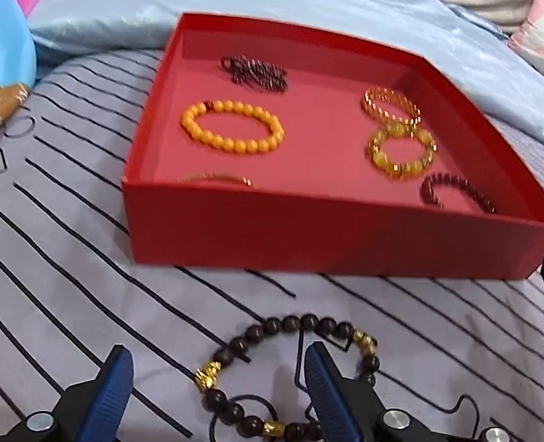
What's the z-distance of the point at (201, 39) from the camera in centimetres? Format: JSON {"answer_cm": 29.9}
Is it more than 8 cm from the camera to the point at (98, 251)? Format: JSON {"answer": true}
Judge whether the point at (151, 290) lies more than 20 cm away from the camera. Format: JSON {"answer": false}
